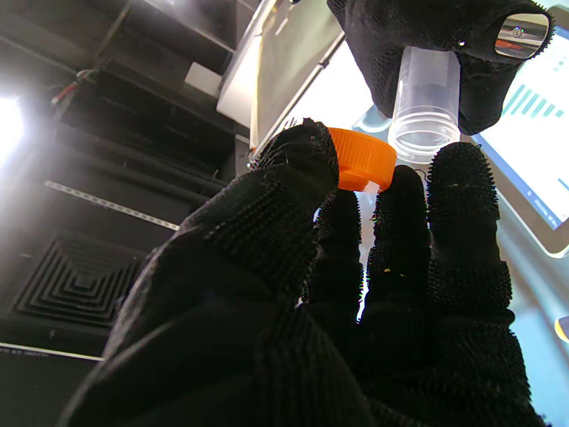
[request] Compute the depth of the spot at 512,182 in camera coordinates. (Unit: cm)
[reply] Roughly 65.8 centimetres.
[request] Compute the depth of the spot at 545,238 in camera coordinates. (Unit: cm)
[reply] Roughly 57.2 centimetres.
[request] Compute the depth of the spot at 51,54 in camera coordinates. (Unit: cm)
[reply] Roughly 301.7 centimetres.
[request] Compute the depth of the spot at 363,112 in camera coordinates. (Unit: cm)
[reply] Roughly 113.8 centimetres.
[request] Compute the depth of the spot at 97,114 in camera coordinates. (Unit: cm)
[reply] Roughly 319.0 centimetres.
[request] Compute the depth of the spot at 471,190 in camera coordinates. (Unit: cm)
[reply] Roughly 10.3 centimetres.
